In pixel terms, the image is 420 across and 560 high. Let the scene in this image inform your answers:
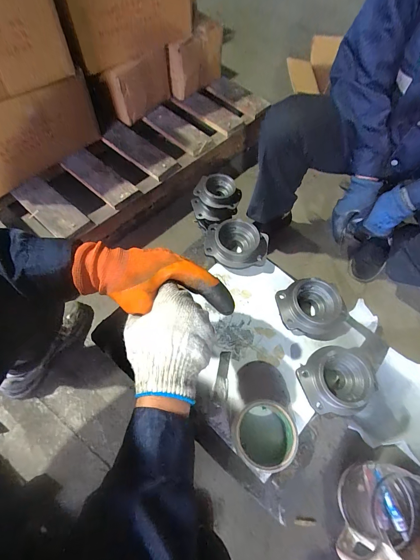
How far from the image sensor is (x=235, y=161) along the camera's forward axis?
1.05 m

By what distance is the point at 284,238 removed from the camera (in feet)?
3.11

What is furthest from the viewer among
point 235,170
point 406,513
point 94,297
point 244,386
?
point 235,170

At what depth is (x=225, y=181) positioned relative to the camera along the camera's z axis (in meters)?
0.76

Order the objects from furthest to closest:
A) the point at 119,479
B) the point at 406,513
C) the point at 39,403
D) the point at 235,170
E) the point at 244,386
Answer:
1. the point at 235,170
2. the point at 39,403
3. the point at 406,513
4. the point at 244,386
5. the point at 119,479

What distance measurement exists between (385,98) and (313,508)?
0.87 metres

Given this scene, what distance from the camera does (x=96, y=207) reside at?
823mm

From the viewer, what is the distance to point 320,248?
2.974ft

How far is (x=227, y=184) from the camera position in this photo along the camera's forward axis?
0.76m

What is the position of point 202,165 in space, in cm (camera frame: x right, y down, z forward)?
(-2.4, -37.1, 92.9)

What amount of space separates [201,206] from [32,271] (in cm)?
55.3

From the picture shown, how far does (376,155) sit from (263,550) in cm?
87.2

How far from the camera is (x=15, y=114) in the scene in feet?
2.29

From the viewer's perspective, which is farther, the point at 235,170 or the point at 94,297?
the point at 235,170

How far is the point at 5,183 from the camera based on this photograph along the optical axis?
0.78 meters

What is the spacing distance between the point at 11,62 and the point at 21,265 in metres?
0.78

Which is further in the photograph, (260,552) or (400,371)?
(400,371)

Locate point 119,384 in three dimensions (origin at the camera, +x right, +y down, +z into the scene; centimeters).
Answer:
(-22.7, 26.3, 72.0)

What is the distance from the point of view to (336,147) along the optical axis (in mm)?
632

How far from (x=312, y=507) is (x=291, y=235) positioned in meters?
0.72

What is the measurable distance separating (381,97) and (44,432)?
1.02m

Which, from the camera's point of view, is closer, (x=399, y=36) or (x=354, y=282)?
(x=399, y=36)

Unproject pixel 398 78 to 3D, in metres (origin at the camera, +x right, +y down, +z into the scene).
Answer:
(0.343, -0.366, 0.522)
